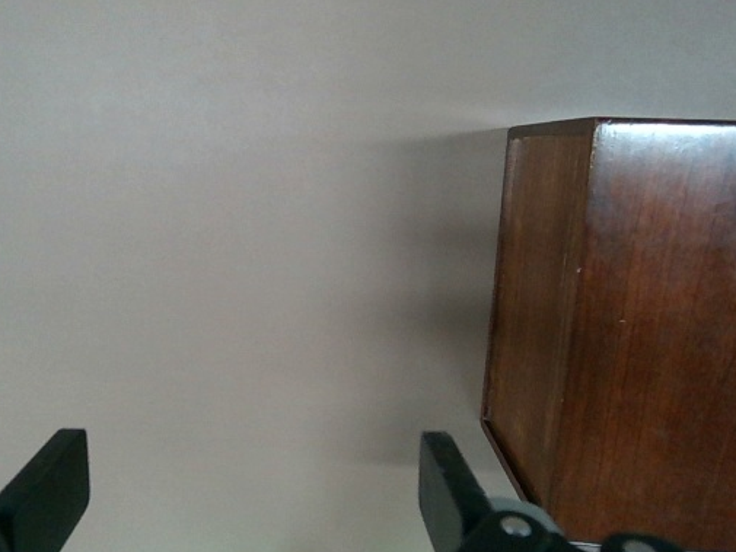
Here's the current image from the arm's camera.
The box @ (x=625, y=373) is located three hundred eighty-five millimetres from the end effector's fingertips.
